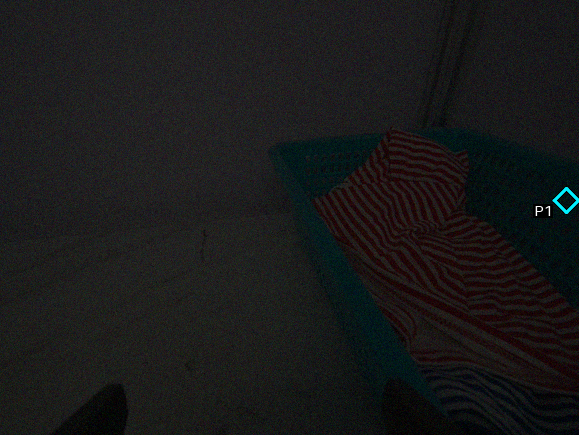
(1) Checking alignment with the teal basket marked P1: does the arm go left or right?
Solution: Right.
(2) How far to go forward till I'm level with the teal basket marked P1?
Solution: 16.5 centimetres.
